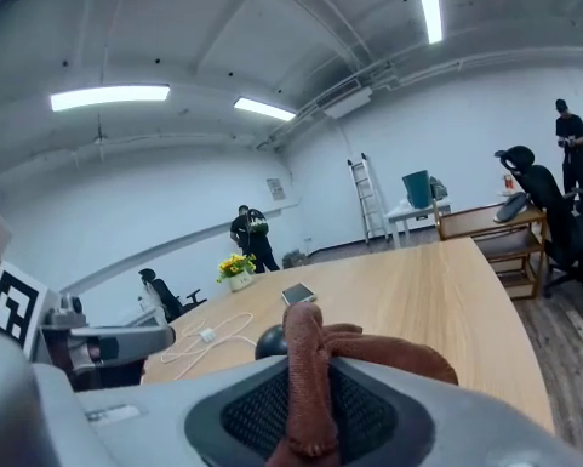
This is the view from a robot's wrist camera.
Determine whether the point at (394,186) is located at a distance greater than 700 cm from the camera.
No.
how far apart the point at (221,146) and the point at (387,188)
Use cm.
352.5 cm.
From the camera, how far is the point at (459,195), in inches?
100.9 in.
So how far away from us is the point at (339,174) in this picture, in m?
4.107 m.
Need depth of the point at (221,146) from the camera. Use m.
3.707 m.
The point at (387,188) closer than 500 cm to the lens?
Yes.
